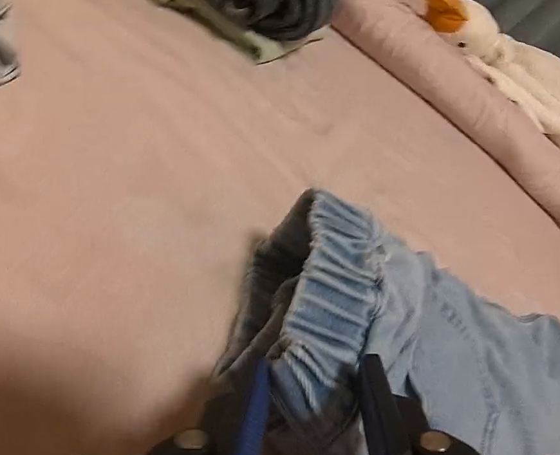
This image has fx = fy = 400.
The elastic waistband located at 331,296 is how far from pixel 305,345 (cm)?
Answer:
Approx. 2.1 centimeters.
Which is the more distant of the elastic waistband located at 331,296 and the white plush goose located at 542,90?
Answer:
The white plush goose.
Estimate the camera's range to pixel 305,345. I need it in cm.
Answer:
Approx. 11.7 centimeters.
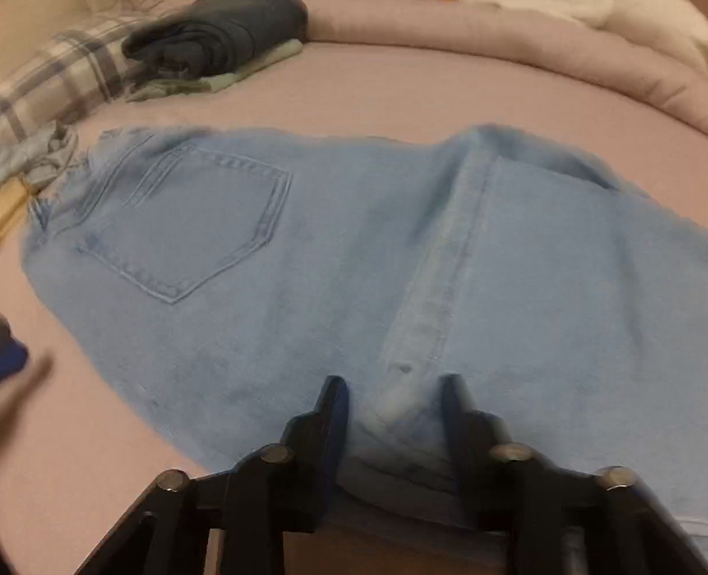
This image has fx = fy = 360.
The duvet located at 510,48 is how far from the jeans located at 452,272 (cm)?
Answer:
Approx. 41.1 centimeters.
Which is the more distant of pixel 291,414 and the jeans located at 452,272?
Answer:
The jeans located at 452,272.
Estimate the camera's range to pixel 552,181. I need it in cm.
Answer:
Approx. 15.9 centimeters.
